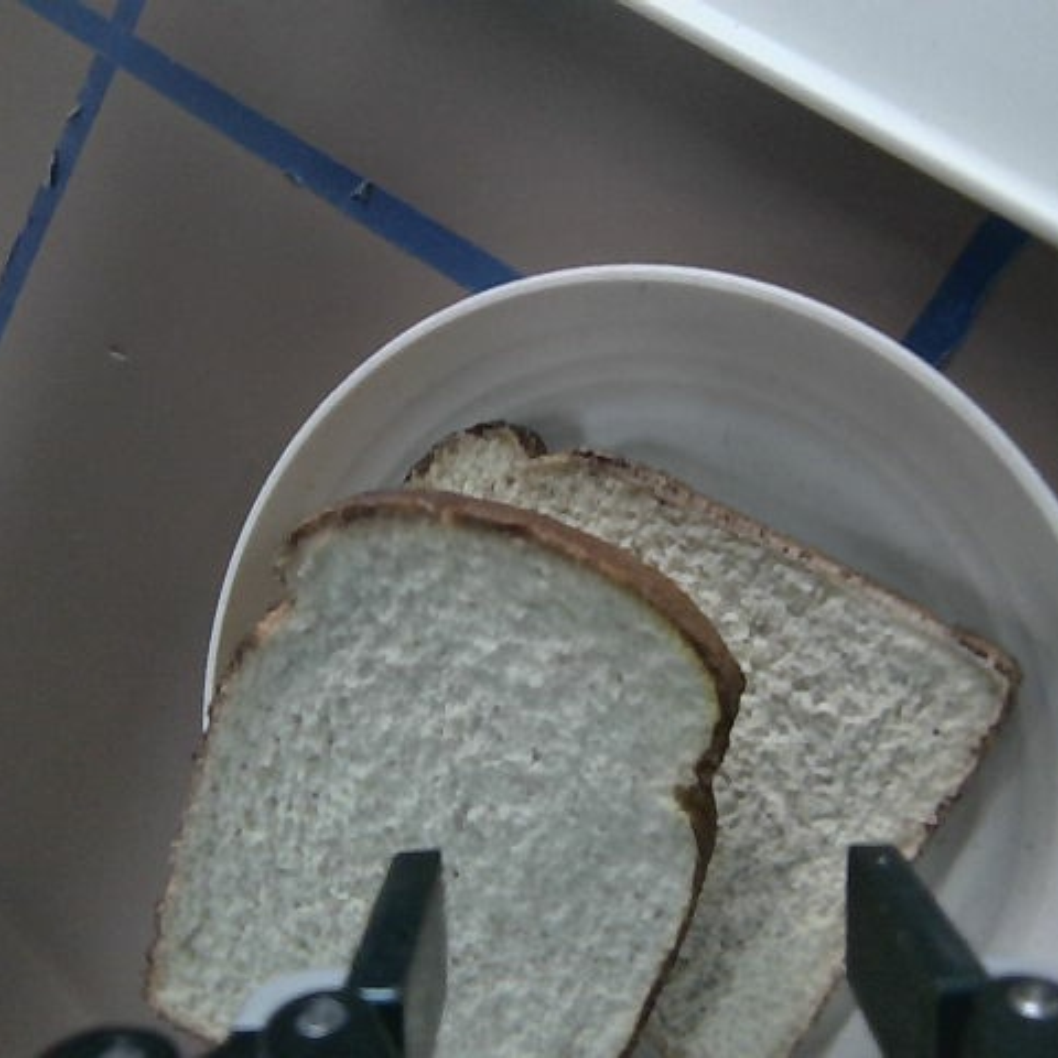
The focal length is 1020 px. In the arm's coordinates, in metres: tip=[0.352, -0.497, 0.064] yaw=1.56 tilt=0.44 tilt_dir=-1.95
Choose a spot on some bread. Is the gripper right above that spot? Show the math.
Bread: pixel (477, 684)
Going straight down, the gripper lands at: (692, 863)
Error right in the image ≈ -0.035 m
Error up in the image ≈ 0.033 m
Image right, in the arm's axes = (cos(yaw), sin(yaw)) = (cos(1.56), sin(1.56)) = (0.011, 1.000)
Image up, in the arm's axes = (-sin(yaw), cos(yaw)) = (-1.000, 0.011)
Move = error right × image right + error up × image up = -0.035 × (0.011, 1.000) + 0.033 × (-1.000, 0.011) = (-0.033, -0.035) m
Target = tip + move = (0.352, -0.497) + (-0.033, -0.035) = (0.319, -0.532) m
Distance to move = √((-0.033)² + (-0.035)²) = 0.048 m
Lined up (within 0.02 m)? 0.048 ≥ 0.02, so no
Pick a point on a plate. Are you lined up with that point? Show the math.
Plate: pixel (735, 384)
Going straight down, the gripper lands at: (692, 863)
Error right in the image ≈ 0.006 m
Error up in the image ≈ 0.089 m
Image right, in the arm's axes = (cos(yaw), sin(yaw)) = (cos(1.56), sin(1.56)) = (0.011, 1.000)
Image up, in the arm's axes = (-sin(yaw), cos(yaw)) = (-1.000, 0.011)
Move = error right × image right + error up × image up = 0.006 × (0.011, 1.000) + 0.089 × (-1.000, 0.011) = (-0.089, 0.007) m
Target = tip + move = (0.352, -0.497) + (-0.089, 0.007) = (0.263, -0.490) m
Distance to move = √((-0.089)² + 0.007²) = 0.089 m
Lined up (within 0.02 m)? 0.089 ≥ 0.02, so no
